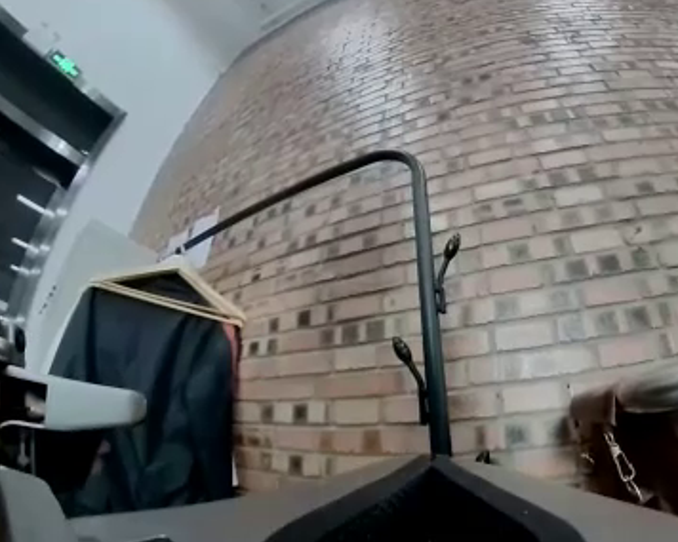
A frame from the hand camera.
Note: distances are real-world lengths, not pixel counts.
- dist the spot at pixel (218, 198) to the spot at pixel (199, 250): 11.0 inches
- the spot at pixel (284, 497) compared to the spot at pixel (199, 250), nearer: The spot at pixel (284, 497)
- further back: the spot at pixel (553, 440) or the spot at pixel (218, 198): The spot at pixel (218, 198)
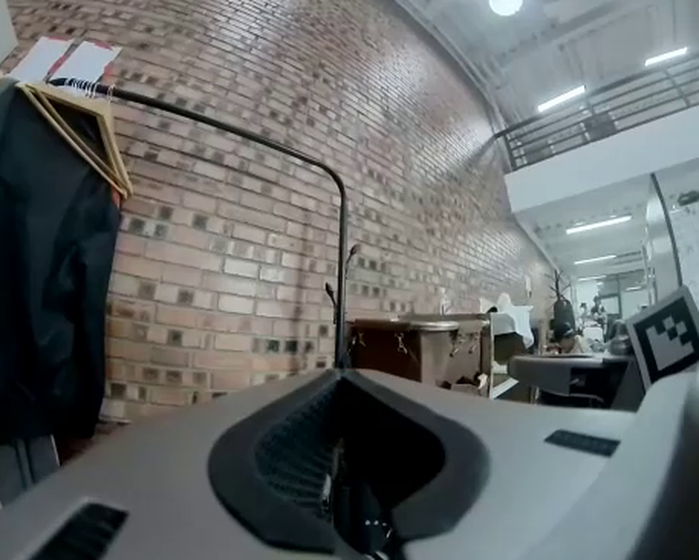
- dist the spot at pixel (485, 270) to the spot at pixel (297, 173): 73.6 inches
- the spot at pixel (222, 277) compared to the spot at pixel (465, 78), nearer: The spot at pixel (222, 277)
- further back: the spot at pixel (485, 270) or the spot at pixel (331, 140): The spot at pixel (485, 270)
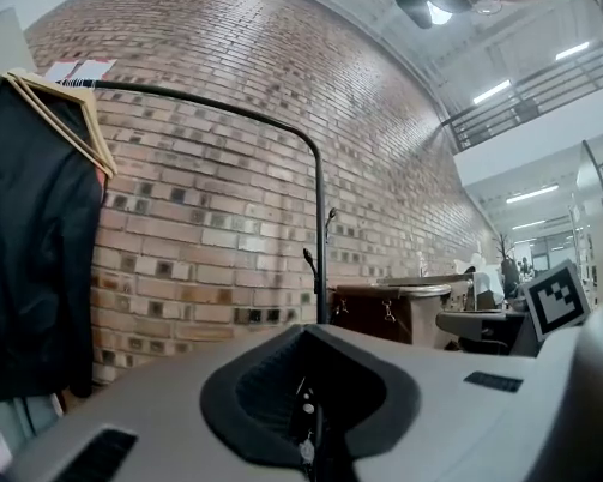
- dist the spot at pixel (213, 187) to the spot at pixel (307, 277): 19.0 inches
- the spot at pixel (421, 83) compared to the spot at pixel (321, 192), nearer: The spot at pixel (321, 192)
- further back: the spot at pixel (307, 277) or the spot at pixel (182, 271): The spot at pixel (307, 277)
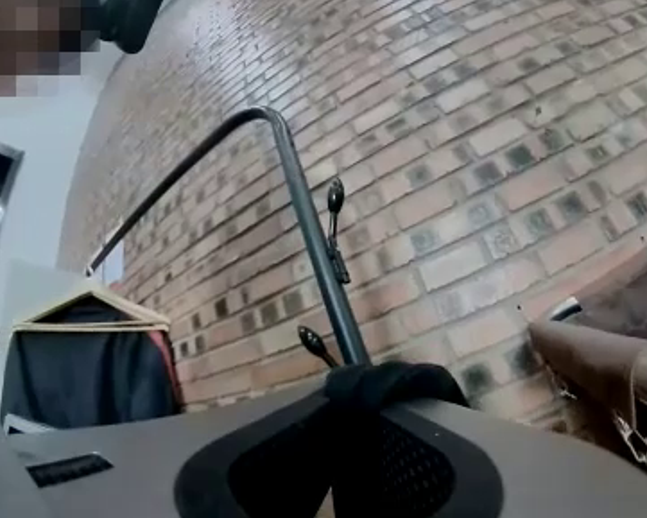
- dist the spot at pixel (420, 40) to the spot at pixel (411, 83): 6.2 inches
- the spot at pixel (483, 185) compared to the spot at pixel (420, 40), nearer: The spot at pixel (483, 185)
